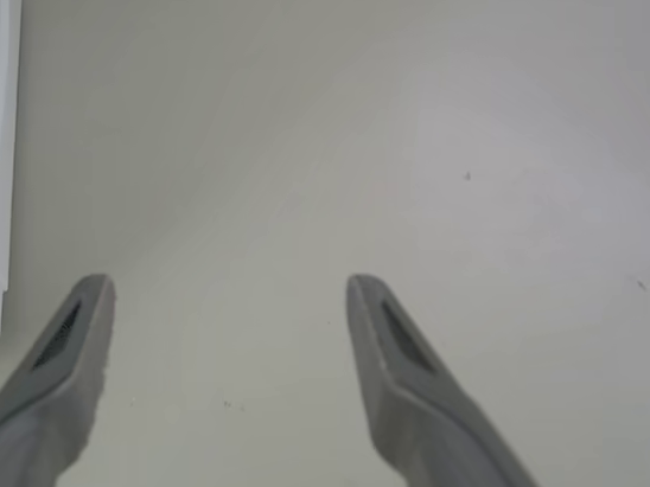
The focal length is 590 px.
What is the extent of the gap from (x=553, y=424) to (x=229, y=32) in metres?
0.528

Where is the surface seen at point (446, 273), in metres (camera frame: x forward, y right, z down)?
(0.543, 0.105, 0.026)

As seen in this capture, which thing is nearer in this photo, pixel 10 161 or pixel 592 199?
pixel 10 161

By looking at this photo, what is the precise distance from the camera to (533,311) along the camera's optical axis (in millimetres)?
534

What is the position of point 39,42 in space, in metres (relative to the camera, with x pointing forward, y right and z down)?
(0.643, -0.330, -0.237)

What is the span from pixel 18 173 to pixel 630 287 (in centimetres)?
57.5

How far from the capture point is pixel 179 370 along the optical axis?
0.452 metres

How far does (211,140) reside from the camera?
0.594 metres

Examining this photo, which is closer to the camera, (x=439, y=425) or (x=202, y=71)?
(x=439, y=425)

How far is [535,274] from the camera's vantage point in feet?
1.826

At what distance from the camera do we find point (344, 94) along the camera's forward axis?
658mm

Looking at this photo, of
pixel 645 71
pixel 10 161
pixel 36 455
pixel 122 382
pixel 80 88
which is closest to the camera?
pixel 36 455

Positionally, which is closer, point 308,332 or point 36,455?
point 36,455

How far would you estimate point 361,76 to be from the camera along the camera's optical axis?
0.678 metres

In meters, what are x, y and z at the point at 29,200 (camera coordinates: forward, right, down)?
(0.519, -0.279, -0.042)

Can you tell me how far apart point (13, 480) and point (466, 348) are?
46.8 cm

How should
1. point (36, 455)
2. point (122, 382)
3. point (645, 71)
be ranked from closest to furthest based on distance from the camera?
point (36, 455), point (122, 382), point (645, 71)

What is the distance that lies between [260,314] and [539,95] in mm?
417

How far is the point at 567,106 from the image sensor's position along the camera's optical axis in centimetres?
69.4

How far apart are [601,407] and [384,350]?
18.13 inches

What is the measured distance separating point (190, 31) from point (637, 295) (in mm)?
537

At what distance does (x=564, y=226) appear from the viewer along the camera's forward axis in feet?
1.943

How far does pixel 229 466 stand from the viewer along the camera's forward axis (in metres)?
0.418
